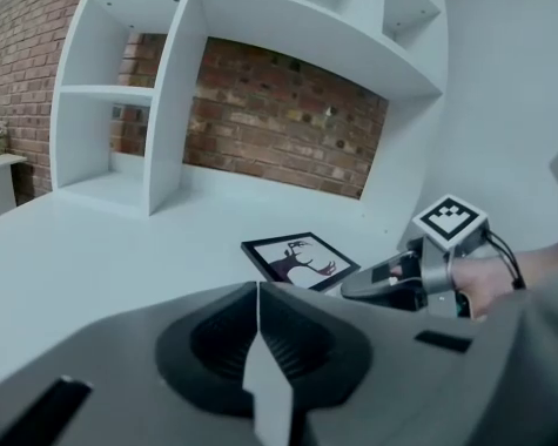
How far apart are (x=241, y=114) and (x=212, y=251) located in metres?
0.492

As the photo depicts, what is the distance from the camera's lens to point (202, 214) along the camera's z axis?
16.00 inches

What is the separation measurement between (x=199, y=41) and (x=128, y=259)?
52.9 cm

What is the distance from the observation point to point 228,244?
331 millimetres

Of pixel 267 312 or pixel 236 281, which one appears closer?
pixel 267 312

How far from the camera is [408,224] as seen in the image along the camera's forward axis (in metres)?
0.506

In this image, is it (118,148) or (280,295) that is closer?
(280,295)

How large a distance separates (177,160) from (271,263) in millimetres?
390

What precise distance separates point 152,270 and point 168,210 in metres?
0.199

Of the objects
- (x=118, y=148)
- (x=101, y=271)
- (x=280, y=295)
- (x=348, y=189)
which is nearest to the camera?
(x=280, y=295)

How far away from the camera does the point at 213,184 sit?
1.782 feet

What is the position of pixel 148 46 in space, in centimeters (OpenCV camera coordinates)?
(-44.1, -60.3, 32.8)

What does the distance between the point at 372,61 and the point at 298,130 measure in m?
0.341

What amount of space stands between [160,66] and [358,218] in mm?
789

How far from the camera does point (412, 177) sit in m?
0.491

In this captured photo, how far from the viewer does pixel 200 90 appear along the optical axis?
462 millimetres

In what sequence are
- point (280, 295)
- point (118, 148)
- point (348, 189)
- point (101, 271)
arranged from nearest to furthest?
1. point (280, 295)
2. point (101, 271)
3. point (118, 148)
4. point (348, 189)

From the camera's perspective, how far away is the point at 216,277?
0.823ft

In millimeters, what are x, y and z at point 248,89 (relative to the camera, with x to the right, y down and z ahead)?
(-97, -459, 501)

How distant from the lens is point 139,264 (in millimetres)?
212

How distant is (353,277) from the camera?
9.07 inches

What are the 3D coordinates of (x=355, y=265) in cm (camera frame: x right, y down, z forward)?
(16.4, 9.4, 37.4)
